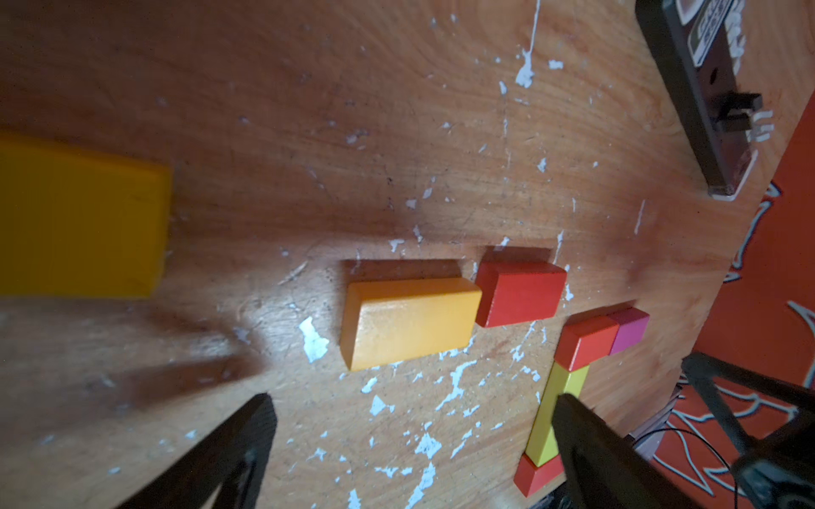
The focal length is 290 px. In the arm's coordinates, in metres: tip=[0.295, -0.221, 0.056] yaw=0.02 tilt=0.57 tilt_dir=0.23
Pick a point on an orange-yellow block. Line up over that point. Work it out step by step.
Orange-yellow block: pixel (409, 324)
Going straight down, the gripper lands at: (382, 365)
Error right in the image ≈ 0.012 m
Error up in the image ≈ 0.013 m
Image right, in the arm's axes = (cos(yaw), sin(yaw)) = (cos(0.02), sin(0.02)) = (1.000, 0.020)
Image up, in the arm's axes = (-sin(yaw), cos(yaw)) = (-0.020, 1.000)
Move = error right × image right + error up × image up = 0.012 × (1.000, 0.020) + 0.013 × (-0.020, 1.000) = (0.012, 0.013) m
New position = tip + move = (0.295, -0.221) + (0.012, 0.013) = (0.307, -0.208) m
Length of the move = √(0.012² + 0.013²) = 0.018 m
Lined up already (within 0.02 m)? 0.018 < 0.02, so yes
